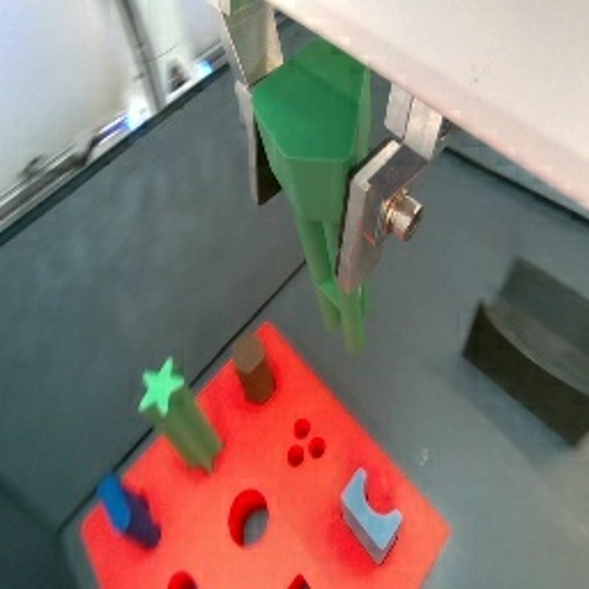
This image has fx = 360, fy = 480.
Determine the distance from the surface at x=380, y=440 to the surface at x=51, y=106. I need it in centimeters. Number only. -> 82.3
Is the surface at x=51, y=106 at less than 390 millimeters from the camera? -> No.
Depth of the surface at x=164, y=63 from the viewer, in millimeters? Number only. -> 547
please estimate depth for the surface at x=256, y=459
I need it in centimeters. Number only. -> 33.3
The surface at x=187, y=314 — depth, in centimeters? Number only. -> 43.1
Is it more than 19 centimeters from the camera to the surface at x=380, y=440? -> Yes.
